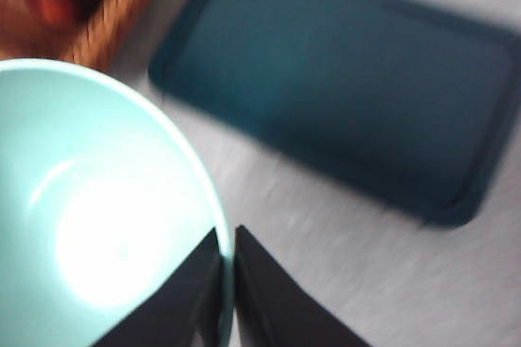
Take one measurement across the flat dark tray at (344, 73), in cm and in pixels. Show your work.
Actual size ≈ 26.5 cm
Opposite edges: (185, 4), (506, 143)
Size in pixels = sqrt((506 - 185)^2 + (143 - 4)^2) = 350 px
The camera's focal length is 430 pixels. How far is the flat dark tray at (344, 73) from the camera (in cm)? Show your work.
Depth = focal length * actual size / size in pixels = 430 * 26.5 / 350 = 32.6 cm
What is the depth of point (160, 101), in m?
0.35
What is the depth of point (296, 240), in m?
0.30
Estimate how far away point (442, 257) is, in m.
0.28
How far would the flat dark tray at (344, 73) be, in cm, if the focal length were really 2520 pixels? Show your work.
Depth = focal length * actual size / size in pixels = 2520 * 26.5 / 350 = 190.8 cm
